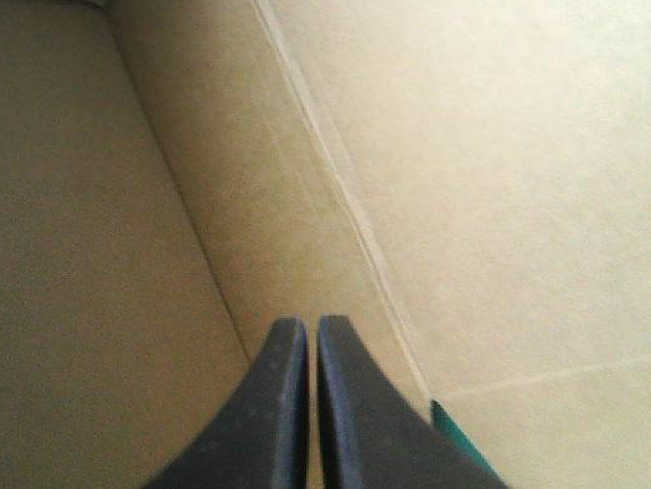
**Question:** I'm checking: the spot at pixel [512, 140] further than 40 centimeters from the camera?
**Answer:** No

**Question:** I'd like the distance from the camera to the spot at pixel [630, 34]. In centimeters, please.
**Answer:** 20.2 centimeters

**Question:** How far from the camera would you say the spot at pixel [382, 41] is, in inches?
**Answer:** 9.9 inches

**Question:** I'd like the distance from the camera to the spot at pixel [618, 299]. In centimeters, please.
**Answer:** 23.6 centimeters

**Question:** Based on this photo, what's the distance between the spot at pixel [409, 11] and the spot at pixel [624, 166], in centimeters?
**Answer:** 9.9 centimeters

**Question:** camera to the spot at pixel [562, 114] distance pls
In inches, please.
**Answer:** 8.7 inches

